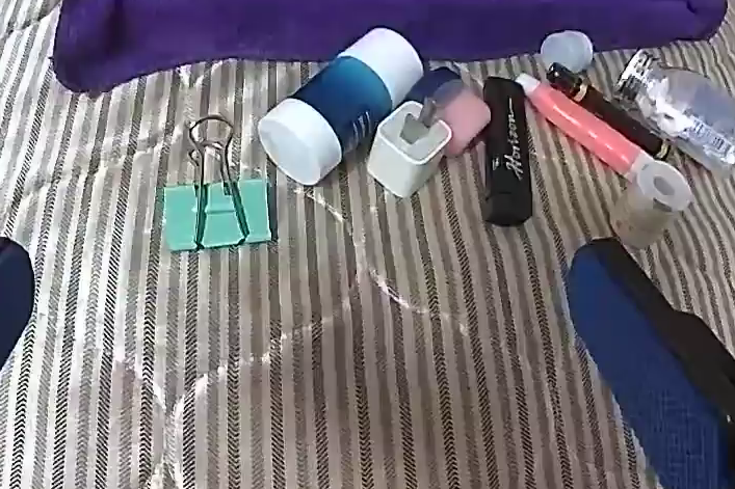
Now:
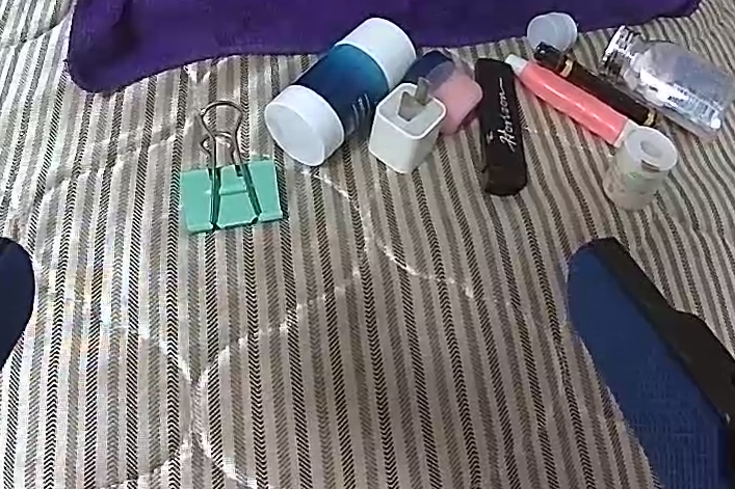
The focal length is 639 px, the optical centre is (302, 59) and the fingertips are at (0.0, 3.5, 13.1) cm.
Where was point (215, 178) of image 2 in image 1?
[202, 195]
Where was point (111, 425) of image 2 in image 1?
[81, 449]
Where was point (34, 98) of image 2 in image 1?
[17, 94]
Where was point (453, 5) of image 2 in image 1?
[464, 17]
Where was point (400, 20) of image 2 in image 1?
[408, 31]
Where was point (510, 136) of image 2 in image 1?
[517, 162]
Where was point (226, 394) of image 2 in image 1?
[201, 424]
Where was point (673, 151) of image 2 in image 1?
[685, 188]
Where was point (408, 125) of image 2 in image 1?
[410, 148]
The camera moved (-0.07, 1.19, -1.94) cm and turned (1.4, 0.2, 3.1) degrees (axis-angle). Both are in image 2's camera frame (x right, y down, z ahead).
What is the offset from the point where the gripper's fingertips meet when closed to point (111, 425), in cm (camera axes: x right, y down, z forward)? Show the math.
Same point in image 1: (81, 449)
Lens distortion: too large to triangulate
Depth by eye ≈ 20.5 cm
Right of the camera ≈ -7.2 cm
Down from the camera ≈ 13.8 cm
From the fingertips = (right, down, depth) - fingertips = (-7.2, 13.8, 20.5) - (0.0, 3.5, 13.1) = (-7.2, 10.3, 7.4) cm
Would closing now pinch that exact spot? no
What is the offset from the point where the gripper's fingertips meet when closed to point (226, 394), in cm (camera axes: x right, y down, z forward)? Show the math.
Same point in image 1: (201, 424)
Lens distortion: too large to triangulate
Depth by eye ≈ 21.8 cm
Right of the camera ≈ -2.9 cm
Down from the camera ≈ 12.7 cm
From the fingertips = (right, down, depth) - fingertips = (-2.9, 12.7, 21.8) - (0.0, 3.5, 13.1) = (-2.9, 9.2, 8.7) cm
Would closing now pinch that exact spot? no
